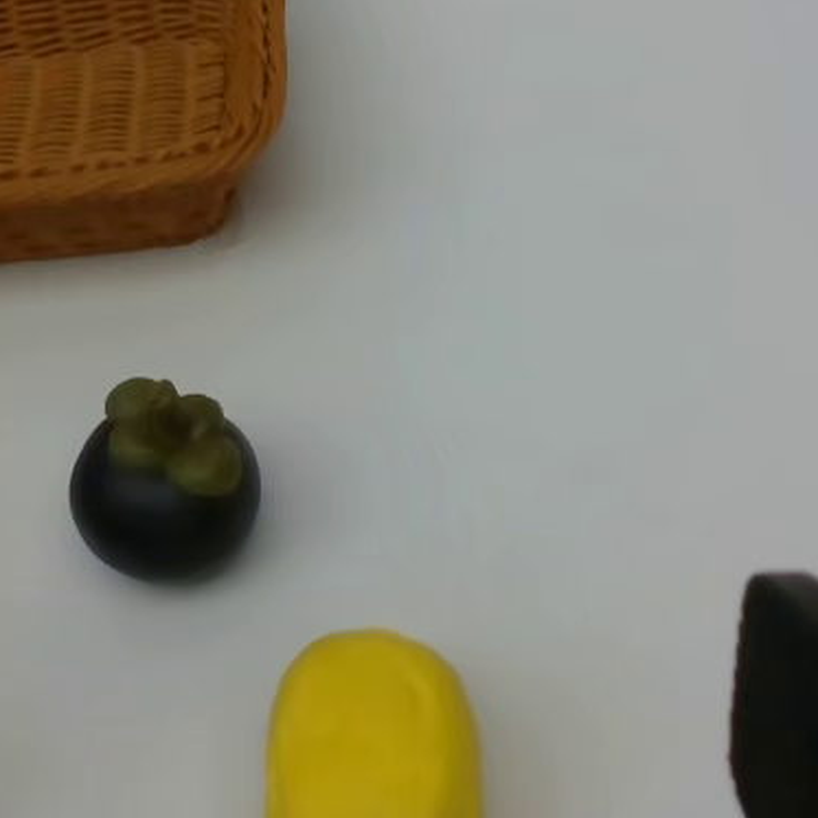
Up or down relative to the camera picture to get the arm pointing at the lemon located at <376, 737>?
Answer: Down.
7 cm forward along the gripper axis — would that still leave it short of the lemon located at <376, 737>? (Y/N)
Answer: Y.
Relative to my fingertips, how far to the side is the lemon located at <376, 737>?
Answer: Right 3.9 cm.
